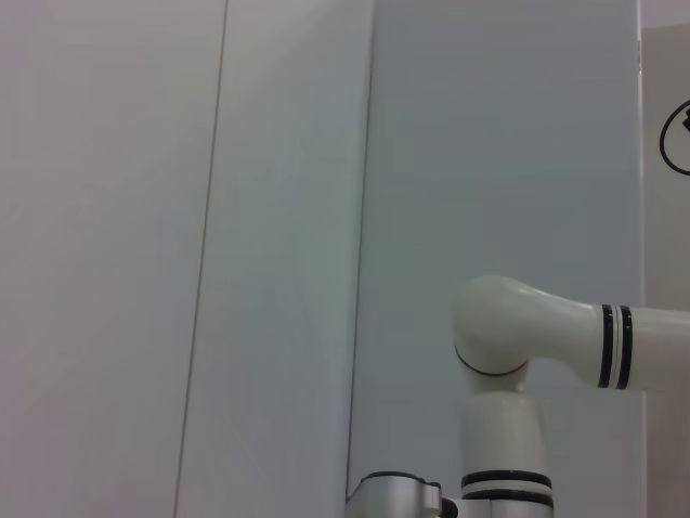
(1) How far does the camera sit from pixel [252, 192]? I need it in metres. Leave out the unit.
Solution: 0.715
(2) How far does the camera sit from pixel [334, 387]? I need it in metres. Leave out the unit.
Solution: 0.891
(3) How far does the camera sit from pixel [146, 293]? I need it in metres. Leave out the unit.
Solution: 0.561
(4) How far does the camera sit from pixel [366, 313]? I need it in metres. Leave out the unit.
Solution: 0.953
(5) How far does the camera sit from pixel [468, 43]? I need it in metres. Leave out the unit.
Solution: 0.979
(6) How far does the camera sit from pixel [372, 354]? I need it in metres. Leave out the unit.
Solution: 0.939
